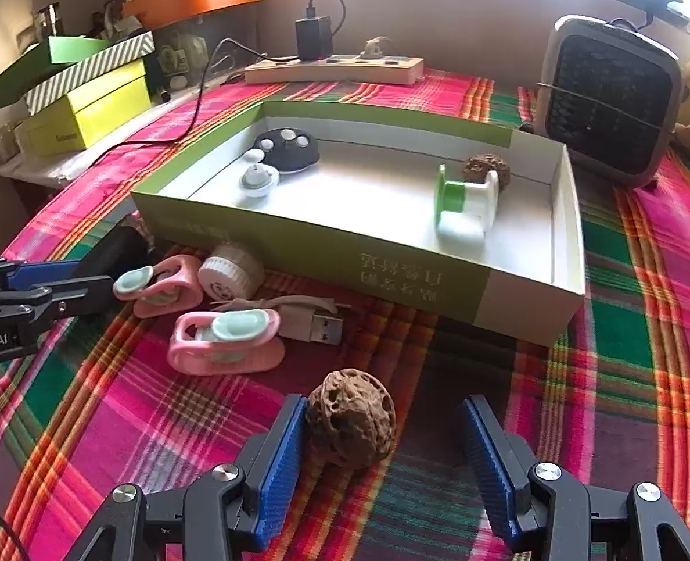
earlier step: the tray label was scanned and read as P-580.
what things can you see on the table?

there are walnuts, pink clips, a usb cable, a white ribbed cap, a shallow box with a few small items in it, a power strip and a grey heater-like device on a plaid cloth.

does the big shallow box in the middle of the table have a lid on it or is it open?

it's open at the top, with no lid on it.

At what distance from the camera does the shallow green-and-white box at column 327, row 260 appear? In centimeters, please.

15.4 cm from the camera.

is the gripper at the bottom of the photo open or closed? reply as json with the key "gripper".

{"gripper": "open"}

What's the front-to-back distance from the grey fan heater at column 609, row 97 to point column 121, row 187, relative to the camera? In centimeters, please.

Approximately 8.9 cm.

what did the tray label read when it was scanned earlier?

it read P-580

